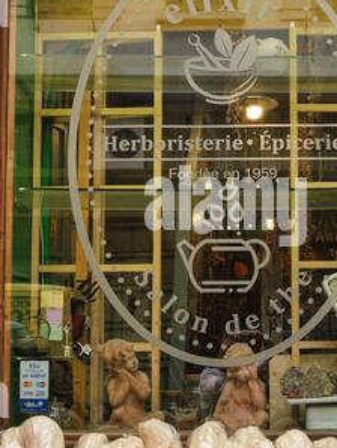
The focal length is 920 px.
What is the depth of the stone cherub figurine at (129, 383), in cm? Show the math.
Opposite edges: (122, 339), (131, 428)
Real span ≈ 38.9 cm
Span in the image = √((131 - 122)² + (428 - 339)²) = 89 px
Depth = focal length · real span / span in the image = 920 · 38.9 / 89 = 402.1 cm
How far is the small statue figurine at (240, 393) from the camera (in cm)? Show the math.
Opposite edges: (237, 342), (240, 428)
Real span ≈ 37.3 cm
Span in the image = √((240 - 237)² + (428 - 342)²) = 86 px
Depth = focal length · real span / span in the image = 920 · 37.3 / 86 = 399.0 cm
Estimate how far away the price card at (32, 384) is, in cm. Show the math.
Opposite edges: (34, 359), (34, 414)
Real span ≈ 24.0 cm
Span in the image = 414 - 359 = 55 px
Depth = focal length · real span / span in the image = 920 · 24.0 / 55 = 401.5 cm
